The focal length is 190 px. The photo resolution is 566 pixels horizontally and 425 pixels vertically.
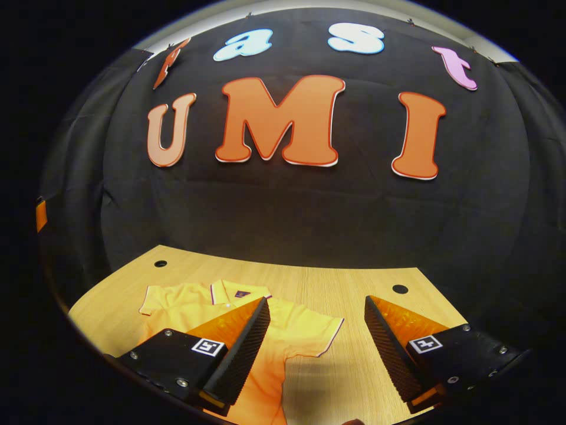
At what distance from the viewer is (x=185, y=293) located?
1.329 ft

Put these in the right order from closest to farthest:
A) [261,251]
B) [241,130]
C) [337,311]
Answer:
[337,311]
[241,130]
[261,251]

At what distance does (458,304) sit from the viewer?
43.6 cm

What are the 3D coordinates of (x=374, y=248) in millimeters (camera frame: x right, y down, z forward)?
(289, 132, 539)

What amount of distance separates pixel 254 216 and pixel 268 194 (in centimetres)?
9.3

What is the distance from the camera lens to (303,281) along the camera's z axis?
50.9 cm

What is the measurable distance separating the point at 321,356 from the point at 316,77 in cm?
73.6

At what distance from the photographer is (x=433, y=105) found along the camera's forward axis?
337 millimetres

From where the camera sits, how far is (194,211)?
0.602 metres

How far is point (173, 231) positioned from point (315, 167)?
0.595m

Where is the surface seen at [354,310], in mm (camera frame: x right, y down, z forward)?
(162, 267, 373)

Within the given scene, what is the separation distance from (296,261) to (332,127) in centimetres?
47.1

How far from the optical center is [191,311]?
340mm

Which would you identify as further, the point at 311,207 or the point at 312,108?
the point at 311,207

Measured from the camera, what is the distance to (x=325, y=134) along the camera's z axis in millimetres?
440

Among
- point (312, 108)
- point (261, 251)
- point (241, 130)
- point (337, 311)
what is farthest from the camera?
point (261, 251)

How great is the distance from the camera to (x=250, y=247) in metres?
0.610

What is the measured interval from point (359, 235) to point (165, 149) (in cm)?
72.7

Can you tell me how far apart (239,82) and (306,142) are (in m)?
0.307

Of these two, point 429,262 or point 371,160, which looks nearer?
point 371,160

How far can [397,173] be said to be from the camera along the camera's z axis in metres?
0.441

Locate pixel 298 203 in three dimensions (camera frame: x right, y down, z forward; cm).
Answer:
(4.3, -2.7, 52.7)

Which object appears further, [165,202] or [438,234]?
[165,202]
